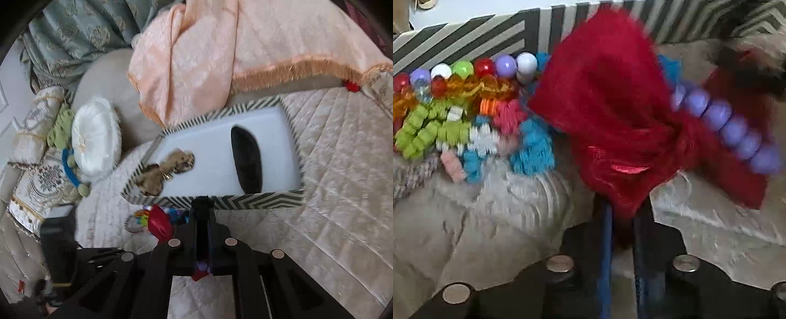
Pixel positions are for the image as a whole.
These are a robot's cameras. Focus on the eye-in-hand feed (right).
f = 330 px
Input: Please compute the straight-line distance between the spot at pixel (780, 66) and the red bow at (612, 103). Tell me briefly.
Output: Straight-line distance, the spot at pixel (780, 66) to the red bow at (612, 103): 0.069 metres.
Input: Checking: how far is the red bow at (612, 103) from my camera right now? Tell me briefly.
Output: Relative to the camera, the red bow at (612, 103) sits at a depth of 0.107 metres.
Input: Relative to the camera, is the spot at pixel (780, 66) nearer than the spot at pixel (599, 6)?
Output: Yes
